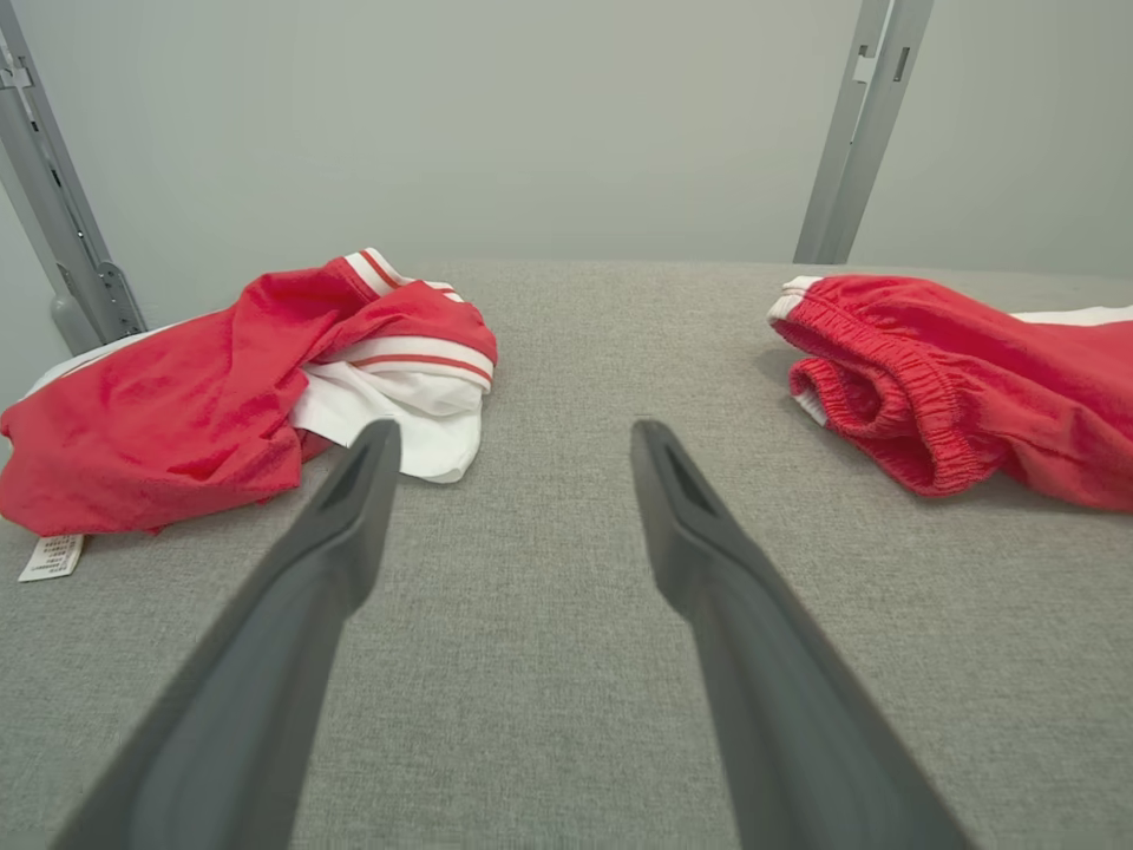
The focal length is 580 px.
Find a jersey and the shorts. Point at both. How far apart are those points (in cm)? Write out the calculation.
Jersey: pixel (215, 403), depth ≈ 27.9 cm
Shorts: pixel (1017, 388), depth ≈ 23.2 cm
Gap across the image ≈ 35.3 cm
Depth gap = 27.9 - 23.2 = 4.7 cm
Straight-line distance = √(gap across the image² + depth gap²) = √(35.3² + 4.7²) = 35.6 cm
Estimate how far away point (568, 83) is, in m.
0.660
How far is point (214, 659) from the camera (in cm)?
6.2
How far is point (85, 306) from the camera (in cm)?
75.6
